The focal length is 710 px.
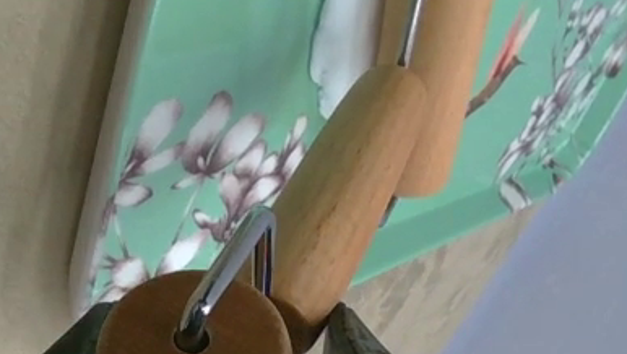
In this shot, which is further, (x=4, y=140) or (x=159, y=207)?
(x=159, y=207)

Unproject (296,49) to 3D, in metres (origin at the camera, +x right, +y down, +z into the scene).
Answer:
(-0.006, -0.038, 0.213)

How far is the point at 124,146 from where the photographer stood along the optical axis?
0.570 ft

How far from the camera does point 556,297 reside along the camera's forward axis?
61.0cm

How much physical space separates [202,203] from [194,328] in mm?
120

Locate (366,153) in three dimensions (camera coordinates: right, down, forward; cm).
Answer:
(1.2, -0.5, 16.7)

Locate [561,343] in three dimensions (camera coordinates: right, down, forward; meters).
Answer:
(0.201, 0.137, 0.602)

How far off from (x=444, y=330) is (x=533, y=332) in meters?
0.082

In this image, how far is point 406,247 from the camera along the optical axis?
342 millimetres

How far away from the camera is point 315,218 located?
151mm

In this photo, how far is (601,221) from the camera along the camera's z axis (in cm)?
60.3

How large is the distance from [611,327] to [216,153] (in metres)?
0.477

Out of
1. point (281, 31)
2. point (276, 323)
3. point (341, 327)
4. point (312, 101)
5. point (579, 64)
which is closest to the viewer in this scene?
point (276, 323)

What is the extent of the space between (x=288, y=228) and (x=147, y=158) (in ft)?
0.193

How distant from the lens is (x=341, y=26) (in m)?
0.223

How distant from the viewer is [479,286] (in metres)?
0.592

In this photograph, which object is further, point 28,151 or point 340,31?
point 340,31

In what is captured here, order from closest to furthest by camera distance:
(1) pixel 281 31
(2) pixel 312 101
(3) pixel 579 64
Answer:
(1) pixel 281 31, (2) pixel 312 101, (3) pixel 579 64

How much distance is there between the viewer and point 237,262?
0.366 ft

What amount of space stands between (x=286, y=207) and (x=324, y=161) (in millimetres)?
17

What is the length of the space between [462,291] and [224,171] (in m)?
0.375

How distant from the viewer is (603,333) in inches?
23.17

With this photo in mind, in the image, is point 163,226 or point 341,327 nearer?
point 341,327
